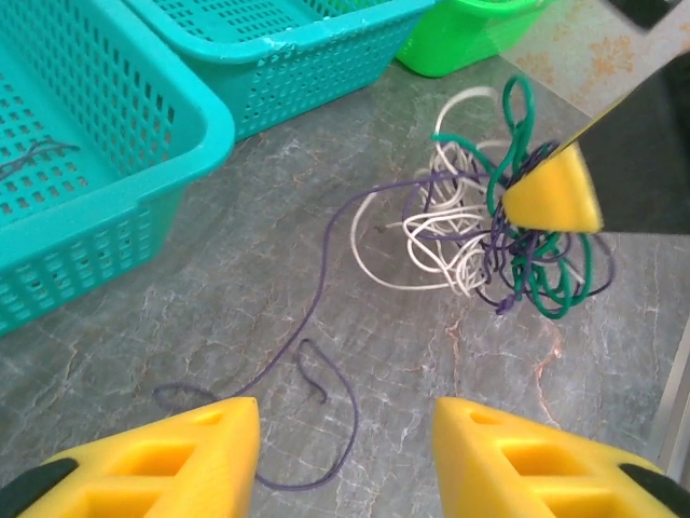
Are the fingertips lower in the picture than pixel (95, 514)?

No

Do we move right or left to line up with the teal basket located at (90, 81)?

Left

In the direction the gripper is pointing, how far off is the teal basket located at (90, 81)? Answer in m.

0.206 m

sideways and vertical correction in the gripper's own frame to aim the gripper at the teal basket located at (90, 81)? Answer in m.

Left by 0.156 m, up by 0.058 m

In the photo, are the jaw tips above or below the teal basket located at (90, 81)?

Below

